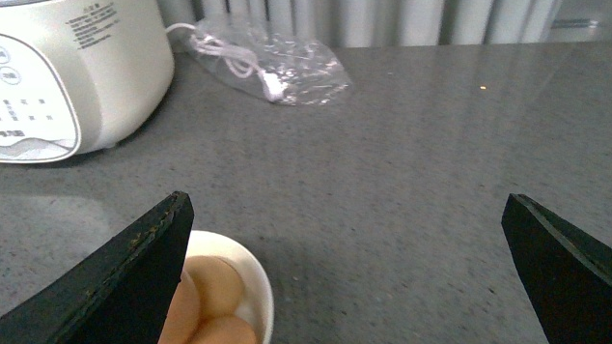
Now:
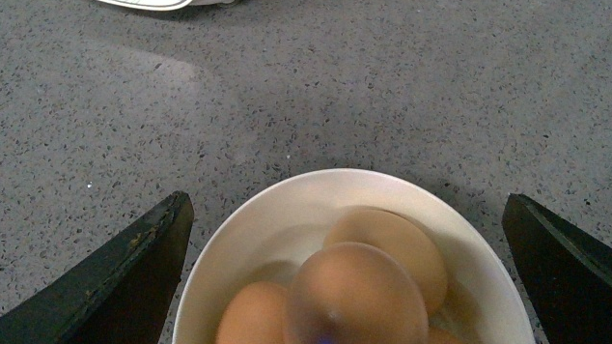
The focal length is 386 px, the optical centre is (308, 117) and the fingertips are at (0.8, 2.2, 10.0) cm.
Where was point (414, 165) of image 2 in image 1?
[240, 231]
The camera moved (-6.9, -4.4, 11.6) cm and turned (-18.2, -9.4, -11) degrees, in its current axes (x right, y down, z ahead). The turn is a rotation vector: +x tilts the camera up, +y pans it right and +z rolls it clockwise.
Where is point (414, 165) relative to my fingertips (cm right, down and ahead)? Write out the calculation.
Same point in image 1: (240, 231)
Lens distortion: small
Corrected for the turn = (240, 231) rotated by (18.2, 9.4, 11) degrees = (298, 97)
Shift in x = 298 - 414 = -116 px
Pixels from centre = 298 - 308 = -10 px
Depth = (focal length * move right - pixels from centre * move ahead) / shift = (386 * (-6.9) - (-10) * 11.6) / (-116) = (-2663.4 - (-116)) / (-116) = -2547.4 / (-116) = 22.0 cm
Right of the camera = (x - centre x) * depth / focal length = (414 - 308) * 22.0 / 386 = 6.0 cm
Down from the camera = (y - centre y) * depth / focal length = (165 - 117) * 22.0 / 386 = 2.7 cm
From the fingertips = (right, down, depth) - fingertips = (6.0, 2.7, 22.0) - (0.8, 2.2, 10.0) = (5.2, 0.5, 12.0) cm
Would closing now pinch that exact spot? no
